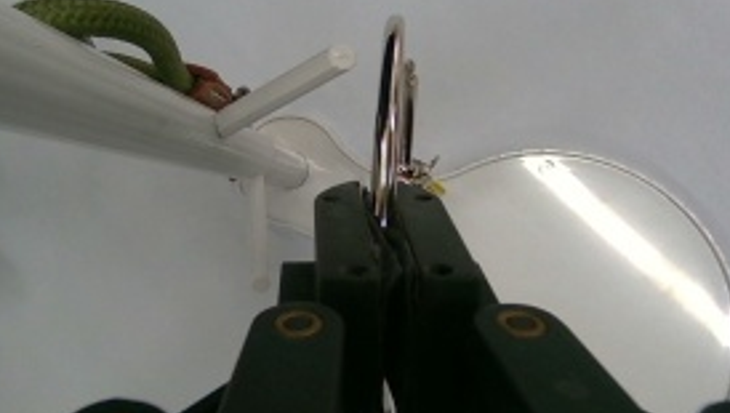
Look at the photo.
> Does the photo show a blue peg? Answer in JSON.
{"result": false}
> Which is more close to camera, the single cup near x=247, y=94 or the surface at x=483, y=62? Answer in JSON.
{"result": null}
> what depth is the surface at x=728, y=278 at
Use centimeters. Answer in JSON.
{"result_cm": 27.5}
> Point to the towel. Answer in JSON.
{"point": null}
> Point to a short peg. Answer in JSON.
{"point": [289, 86]}
